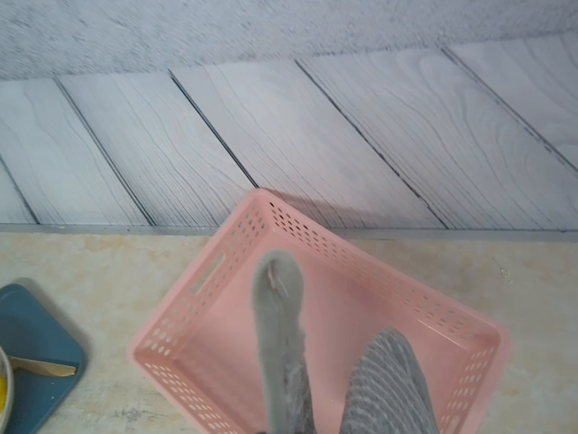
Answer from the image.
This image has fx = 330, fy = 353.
What's the depth of the surface at [275, 4] in this frame? Answer in meters. Round it. Number only.
0.27
I'm trying to tell which is farther from the camera, the surface at [241, 147] or the surface at [432, 1].
surface at [241, 147]
I'd like the distance from the camera to the surface at [464, 343]. Answer in meters. Round it. Number only.
0.38
Estimate how far the surface at [447, 388] lies from the surface at [0, 162] in the physical scene. Answer in meters. Round it. Number only.
0.67
How far away does the surface at [447, 388] sit from the point where this was shot? Answer in meters. Round it. Number only.
0.36
Guess how far the surface at [117, 109] is from the lens. Answer in meters. Round it. Number only.
0.39
Could you estimate how far the surface at [0, 162] is from the camera? Answer in meters. Round it. Number only.
0.49
